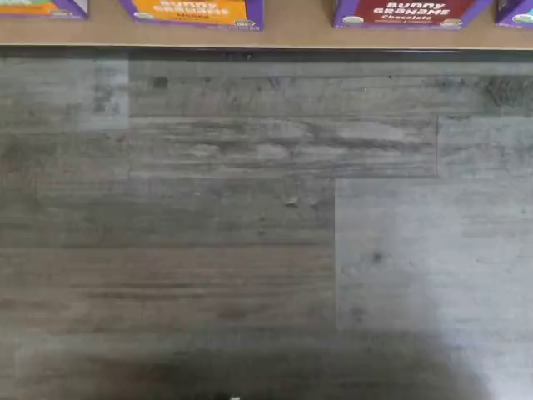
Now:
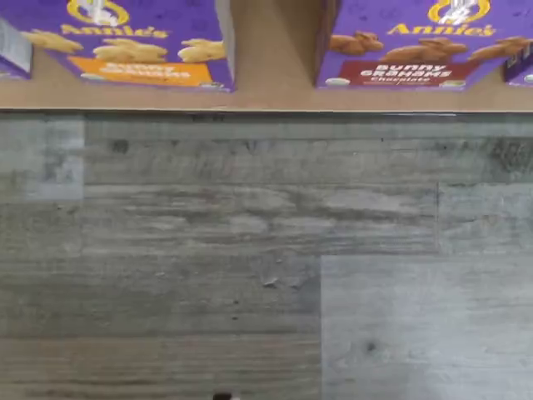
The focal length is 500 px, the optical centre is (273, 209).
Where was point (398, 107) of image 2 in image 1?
[404, 44]
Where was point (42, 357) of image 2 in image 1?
[96, 264]
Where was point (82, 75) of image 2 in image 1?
[135, 13]
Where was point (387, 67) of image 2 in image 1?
[396, 4]
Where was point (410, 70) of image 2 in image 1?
[416, 8]
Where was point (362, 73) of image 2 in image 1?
[375, 11]
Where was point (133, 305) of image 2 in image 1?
[174, 221]
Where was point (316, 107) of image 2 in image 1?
[333, 44]
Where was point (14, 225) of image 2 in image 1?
[70, 151]
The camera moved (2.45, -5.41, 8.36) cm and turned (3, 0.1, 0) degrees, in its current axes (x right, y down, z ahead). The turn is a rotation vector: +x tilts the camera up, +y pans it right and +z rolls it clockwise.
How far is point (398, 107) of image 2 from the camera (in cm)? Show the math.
Match in image 1: (404, 44)
Lens distortion: small
With the camera's turn undone = (404, 44) rotated by (-3, -0.1, 0) degrees = (401, 73)
Disparity in y = 73 - 107 = -34 px
Pixels from centre = 73 - 209 = -136 px
Depth = (focal length * move down - pixels from centre * move ahead) / disparity = (500 * (-5.41) - (-136) * 8.36) / (-34) = (-2705 - (-1136.96)) / (-34) = -1568.04 / (-34) = 46.1 cm
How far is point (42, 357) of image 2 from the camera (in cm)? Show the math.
Match in image 1: (96, 264)
Lens distortion: small
With the camera's turn undone = (96, 264) rotated by (-3, -0.1, 0) degrees = (94, 291)
Disparity in y = 291 - 357 = -66 px
Pixels from centre = 291 - 209 = 82 px
Depth = (focal length * move down - pixels from centre * move ahead) / disparity = (500 * (-5.41) - 82 * 8.36) / (-66) = (-2705 - 685.52) / (-66) = -3390.52 / (-66) = 51.4 cm
